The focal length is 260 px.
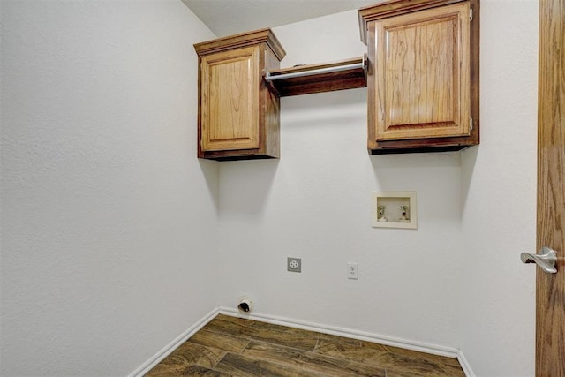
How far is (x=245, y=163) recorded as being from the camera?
2.08 metres

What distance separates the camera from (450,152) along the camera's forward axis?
1605mm

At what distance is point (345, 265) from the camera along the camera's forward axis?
181 centimetres

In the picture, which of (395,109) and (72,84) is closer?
(72,84)

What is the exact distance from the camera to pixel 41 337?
1.00 m

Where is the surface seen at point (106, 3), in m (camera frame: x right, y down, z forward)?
(-0.85, -0.89, 1.23)

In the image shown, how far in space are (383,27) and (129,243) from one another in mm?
1837

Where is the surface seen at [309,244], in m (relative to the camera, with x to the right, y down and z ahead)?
(0.20, 0.41, 1.90)

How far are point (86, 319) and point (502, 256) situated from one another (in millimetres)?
1837

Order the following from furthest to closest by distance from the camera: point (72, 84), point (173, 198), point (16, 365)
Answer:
point (173, 198), point (72, 84), point (16, 365)

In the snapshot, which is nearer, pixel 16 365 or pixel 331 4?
pixel 16 365

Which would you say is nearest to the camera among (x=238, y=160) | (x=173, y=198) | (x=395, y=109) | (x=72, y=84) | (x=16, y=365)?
(x=16, y=365)

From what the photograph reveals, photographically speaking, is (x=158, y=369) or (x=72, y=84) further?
(x=158, y=369)

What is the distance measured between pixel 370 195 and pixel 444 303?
0.81 m

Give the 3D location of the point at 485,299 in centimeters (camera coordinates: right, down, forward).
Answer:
(98, 54, 123)

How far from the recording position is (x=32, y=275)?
0.98m

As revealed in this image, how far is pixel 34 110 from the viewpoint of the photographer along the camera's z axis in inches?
38.7

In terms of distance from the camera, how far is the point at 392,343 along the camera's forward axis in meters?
1.70

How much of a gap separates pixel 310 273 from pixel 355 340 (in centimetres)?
53

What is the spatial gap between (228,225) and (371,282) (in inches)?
46.5

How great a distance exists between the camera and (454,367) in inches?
58.8

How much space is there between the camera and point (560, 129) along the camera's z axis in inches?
24.4

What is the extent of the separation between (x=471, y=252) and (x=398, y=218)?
44 centimetres
